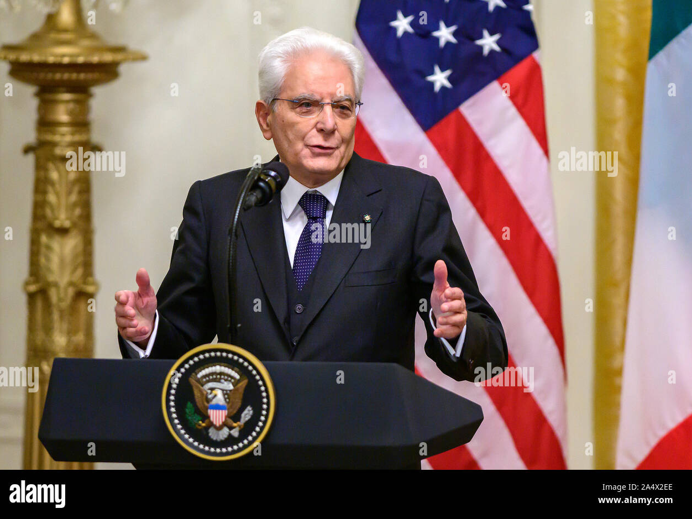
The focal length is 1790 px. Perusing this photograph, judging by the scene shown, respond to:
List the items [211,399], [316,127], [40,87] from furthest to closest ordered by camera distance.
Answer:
1. [40,87]
2. [316,127]
3. [211,399]

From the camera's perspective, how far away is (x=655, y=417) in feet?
21.5

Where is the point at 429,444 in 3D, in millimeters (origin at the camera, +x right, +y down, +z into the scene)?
(141, 310, 3000)

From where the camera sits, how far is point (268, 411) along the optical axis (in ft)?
9.50

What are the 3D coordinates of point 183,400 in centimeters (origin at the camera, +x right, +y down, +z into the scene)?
(-27, 23, 294)

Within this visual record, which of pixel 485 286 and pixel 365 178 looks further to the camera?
pixel 485 286

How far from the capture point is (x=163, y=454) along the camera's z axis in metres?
3.01

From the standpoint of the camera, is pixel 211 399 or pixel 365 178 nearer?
pixel 211 399

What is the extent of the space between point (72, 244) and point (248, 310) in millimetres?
2488

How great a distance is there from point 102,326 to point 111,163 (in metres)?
0.69

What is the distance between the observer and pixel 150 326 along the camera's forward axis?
150 inches

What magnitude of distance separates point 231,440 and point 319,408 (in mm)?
154

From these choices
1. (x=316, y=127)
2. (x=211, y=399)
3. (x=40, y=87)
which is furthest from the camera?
(x=40, y=87)

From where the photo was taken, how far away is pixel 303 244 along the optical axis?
4.34 metres

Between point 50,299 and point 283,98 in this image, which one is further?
point 50,299

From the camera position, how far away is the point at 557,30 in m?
6.95

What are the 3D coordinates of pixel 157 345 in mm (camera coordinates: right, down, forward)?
(-422, 193, 3989)

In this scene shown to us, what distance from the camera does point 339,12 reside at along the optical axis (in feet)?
23.4

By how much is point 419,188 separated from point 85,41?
2.29m

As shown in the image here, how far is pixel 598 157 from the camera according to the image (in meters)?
6.79

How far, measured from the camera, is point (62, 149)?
647 cm

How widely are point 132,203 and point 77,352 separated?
103cm

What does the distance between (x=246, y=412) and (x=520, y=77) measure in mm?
3828
